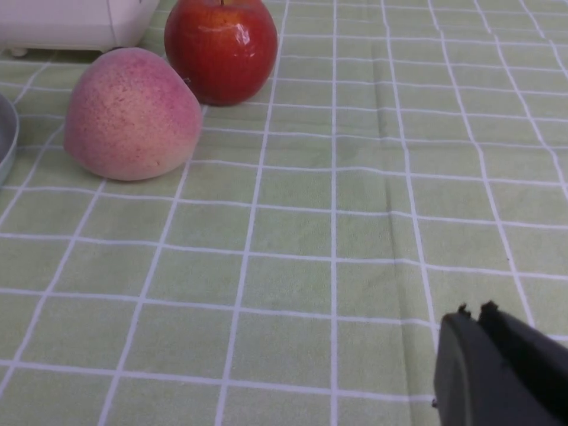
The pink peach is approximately 3 inches in width.
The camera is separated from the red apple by 14 inches.
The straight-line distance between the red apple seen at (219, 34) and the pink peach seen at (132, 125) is 4 inches.
